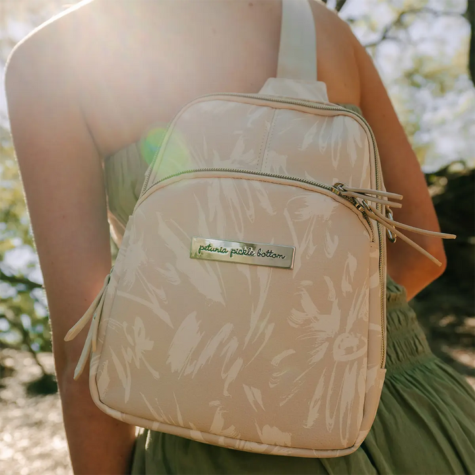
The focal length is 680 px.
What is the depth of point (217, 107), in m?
0.50
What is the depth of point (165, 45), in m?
0.55
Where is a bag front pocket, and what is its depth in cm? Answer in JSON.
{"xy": [242, 313], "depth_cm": 46.0}
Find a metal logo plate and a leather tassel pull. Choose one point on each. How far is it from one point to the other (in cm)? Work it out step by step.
Metal logo plate: pixel (243, 253), depth ≈ 46.3 cm
Leather tassel pull: pixel (92, 331), depth ≈ 47.4 cm
Offset across the image ≈ 11.9 cm
Depth offset = 47.4 − 46.3 = 1.1 cm
Straight-line distance = √(offset across the image² + depth offset²) = √(11.9² + 1.1²) = 12.0 cm
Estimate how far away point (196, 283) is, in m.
0.47
